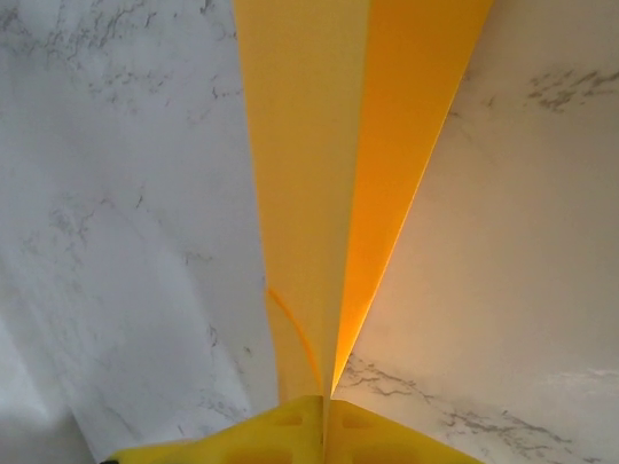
Quick one: depth of the spot at pixel (277,53)? Roughly is fine. Say it as you would aloud.
One hundred seventeen millimetres.
Tell me the distance from the viewpoint to the spot at pixel (386,291). Roughly is fine. Say it as you would aloud.
One hundred twenty millimetres.
Give me the depth of the spot at pixel (571,25). Roughly is fine. Say it as you would aloud.
Seventy-three millimetres.
